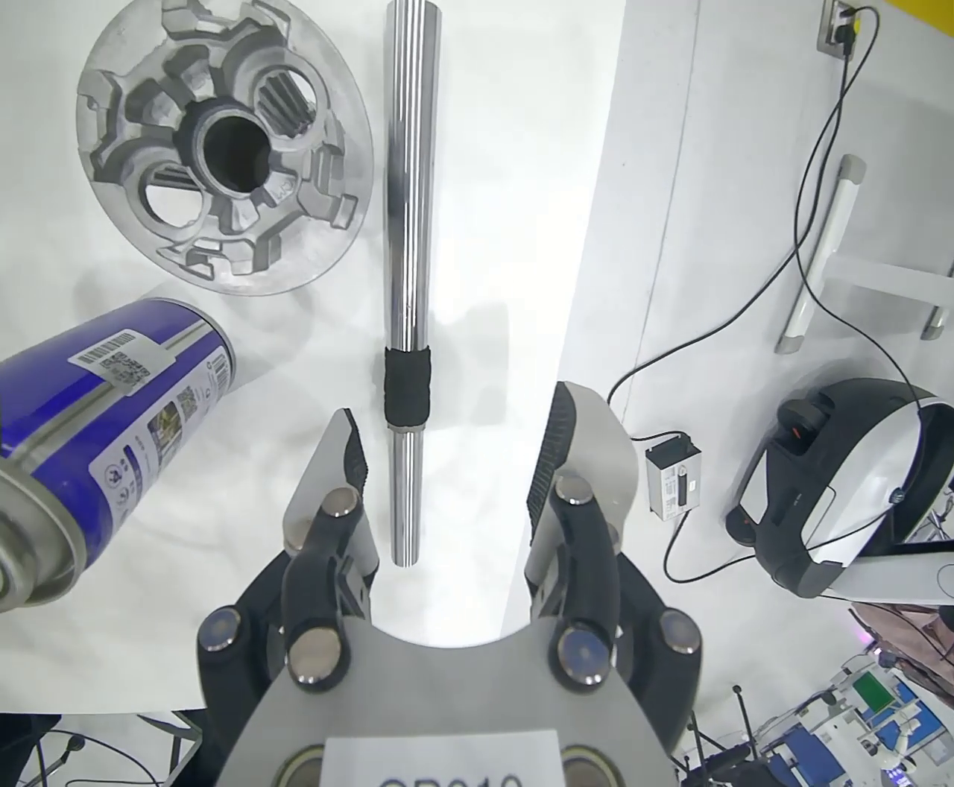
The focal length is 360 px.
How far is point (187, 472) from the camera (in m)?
0.157
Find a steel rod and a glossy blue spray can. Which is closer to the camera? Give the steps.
Steel rod: at (406, 185), depth ≈ 11.9 cm
Glossy blue spray can: at (110, 387), depth ≈ 8.8 cm
Compare the depths: 8.8 < 11.9
Answer: glossy blue spray can
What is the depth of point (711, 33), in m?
0.553
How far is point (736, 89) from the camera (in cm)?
60.2
